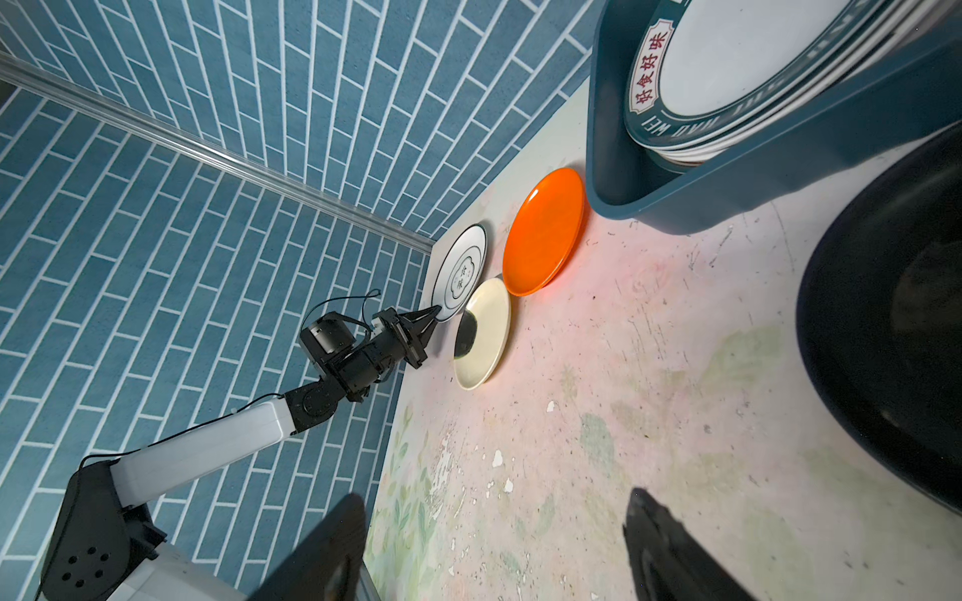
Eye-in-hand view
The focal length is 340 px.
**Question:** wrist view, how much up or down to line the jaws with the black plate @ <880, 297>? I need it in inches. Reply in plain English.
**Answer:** Should be 1 in up.

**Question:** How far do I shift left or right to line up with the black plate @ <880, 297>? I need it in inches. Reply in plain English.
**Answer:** Should be 7 in right.

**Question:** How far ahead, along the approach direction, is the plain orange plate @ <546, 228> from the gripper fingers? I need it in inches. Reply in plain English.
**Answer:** About 14 in, forward only.

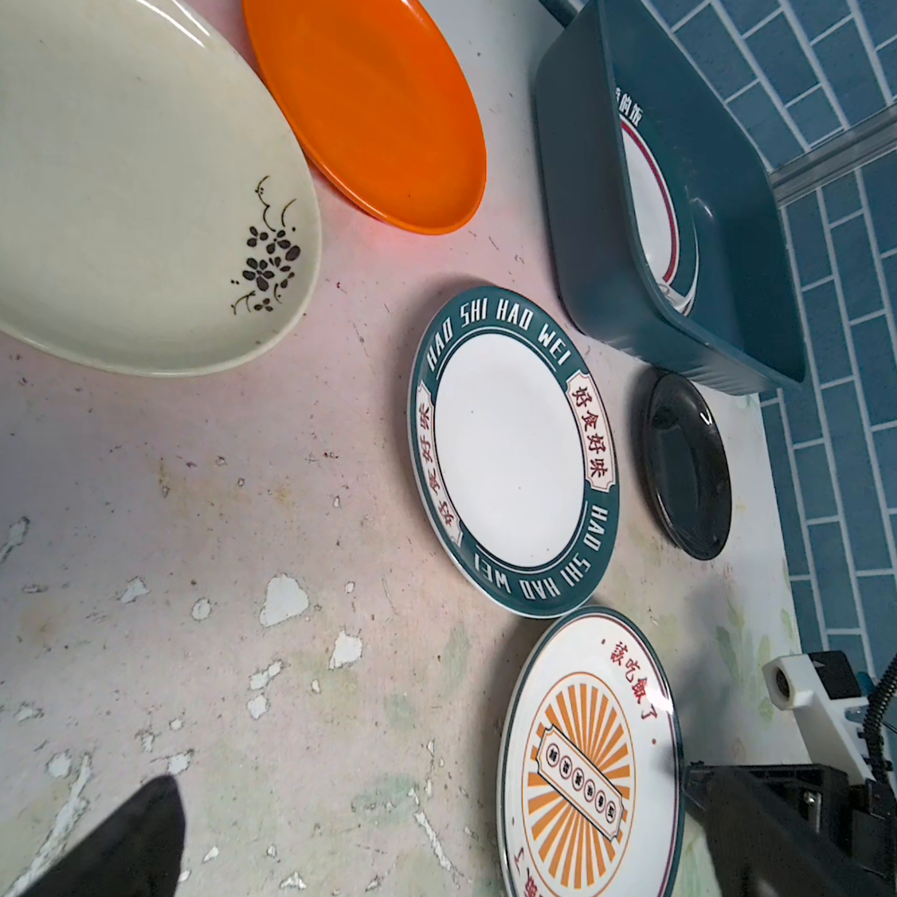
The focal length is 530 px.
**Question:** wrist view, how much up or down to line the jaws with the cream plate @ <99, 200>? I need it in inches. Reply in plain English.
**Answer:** Should be 3 in up.

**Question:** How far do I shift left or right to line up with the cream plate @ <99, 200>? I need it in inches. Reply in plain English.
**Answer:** Should be 5 in left.

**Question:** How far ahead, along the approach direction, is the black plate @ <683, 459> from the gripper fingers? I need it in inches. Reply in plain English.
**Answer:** About 14 in, forward only.

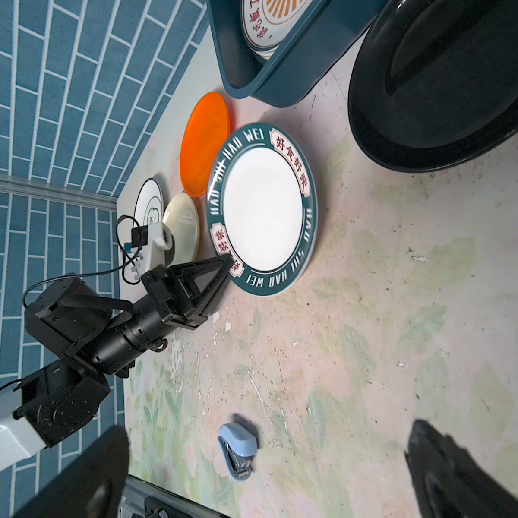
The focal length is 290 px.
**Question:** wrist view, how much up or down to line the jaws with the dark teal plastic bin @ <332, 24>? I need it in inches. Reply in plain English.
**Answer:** Should be 6 in up.

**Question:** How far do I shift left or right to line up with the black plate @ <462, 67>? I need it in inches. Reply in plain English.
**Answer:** Should be 6 in right.

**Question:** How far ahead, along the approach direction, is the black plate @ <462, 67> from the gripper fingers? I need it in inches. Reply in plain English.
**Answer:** About 7 in, forward only.

